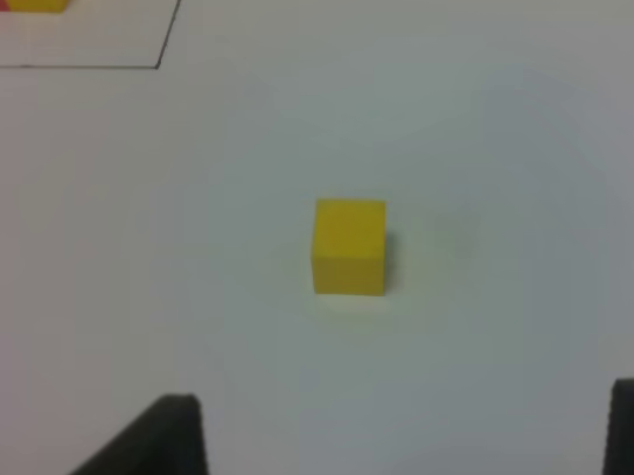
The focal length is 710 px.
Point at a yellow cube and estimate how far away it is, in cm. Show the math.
Location: (352, 225)
Edge pixels: (348, 200), (348, 293)
Apparent span = 293 − 200 = 93 px
Actual span ≈ 5.3 cm
Distance from the camera = focal length × actual span ÷ apparent span = 710 × 5.3 ÷ 93 = 40.5 cm
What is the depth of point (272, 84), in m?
0.515
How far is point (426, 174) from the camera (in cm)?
46.5
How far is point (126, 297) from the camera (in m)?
0.403
